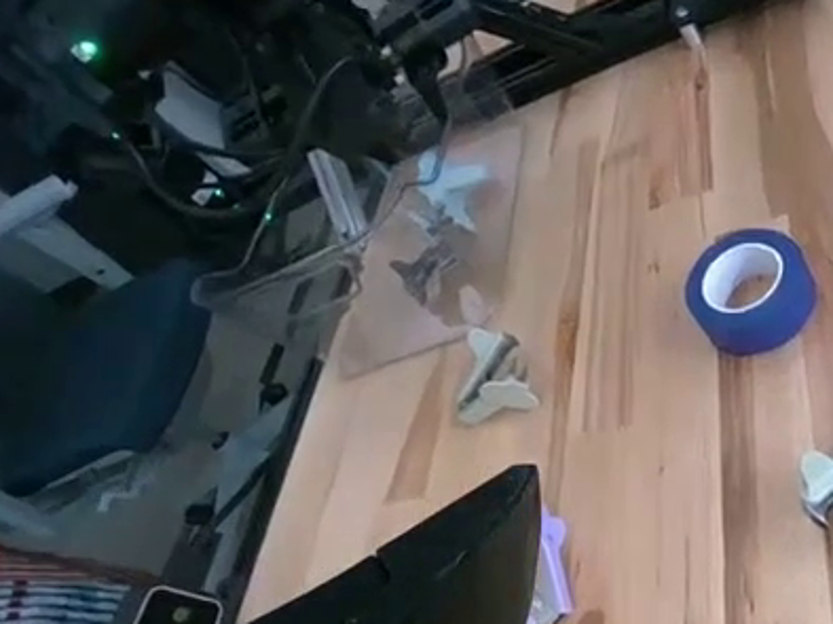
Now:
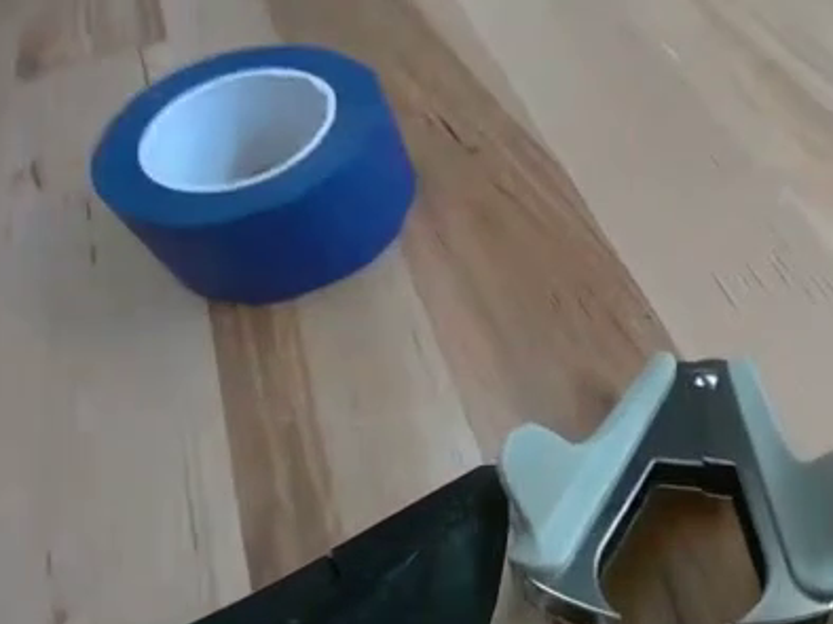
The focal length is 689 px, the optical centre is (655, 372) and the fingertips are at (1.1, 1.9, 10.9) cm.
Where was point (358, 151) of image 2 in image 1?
[789, 297]
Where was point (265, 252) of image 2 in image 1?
[743, 339]
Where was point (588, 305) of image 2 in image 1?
out of view
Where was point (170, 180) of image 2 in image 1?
[713, 303]
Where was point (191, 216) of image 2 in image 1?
[719, 325]
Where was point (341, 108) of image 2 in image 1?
[784, 271]
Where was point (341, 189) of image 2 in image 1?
[779, 315]
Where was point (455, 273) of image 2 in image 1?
[823, 357]
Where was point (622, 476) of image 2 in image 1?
out of view
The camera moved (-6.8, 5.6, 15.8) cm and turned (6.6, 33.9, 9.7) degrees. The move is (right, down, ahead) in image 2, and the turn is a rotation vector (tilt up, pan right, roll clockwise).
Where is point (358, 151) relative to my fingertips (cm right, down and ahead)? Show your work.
In image 1: (789, 297)
Lens distortion: small
With the camera's turn undone = (789, 297) rotated by (-6.6, -33.9, -9.7) degrees = (357, 390)
Disparity in y = 390 - 151 = 239 px
Pixels from centre = 390 - 372 = 18 px
Depth = (focal length · move down - pixels from centre · move ahead) / disparity = (689 · 5.6 - 18 · 15.8) / 239 = (3858.4 - 284.4) / 239 = 3574 / 239 = 15.0 cm
Right of the camera = (x - centre x) · depth / focal length = (358 - 655) · 15.0 / 689 = -6.5 cm
Down from the camera = (y - centre y) · depth / focal length = (151 - 372) · 15.0 / 689 = -4.8 cm
From the fingertips = (right, down, depth) - fingertips = (-6.5, -4.8, 15.0) - (1.1, 1.9, 10.9) = (-7.6, -6.7, 4.1) cm
Between the fingers? no
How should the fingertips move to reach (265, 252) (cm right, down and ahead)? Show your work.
In image 1: (743, 339)
Lens distortion: small
With the camera's turn undone = (743, 339) rotated by (-6.6, -33.9, -9.7) degrees = (311, 444)
Disparity in y = 444 - 252 = 192 px
Pixels from centre = 444 - 372 = 72 px
Depth = (focal length · move down - pixels from centre · move ahead) / disparity = (689 · 5.6 - 72 · 15.8) / 192 = (3858.4 - 1137.6) / 192 = 2720.8 / 192 = 14.2 cm
Right of the camera = (x - centre x) · depth / focal length = (265 - 655) · 14.2 / 689 = -8.0 cm
Down from the camera = (y - centre y) · depth / focal length = (252 - 372) · 14.2 / 689 = -2.5 cm
From the fingertips = (right, down, depth) - fingertips = (-8.0, -2.5, 14.2) - (1.1, 1.9, 10.9) = (-9.1, -4.4, 3.3) cm
Between the fingers? no
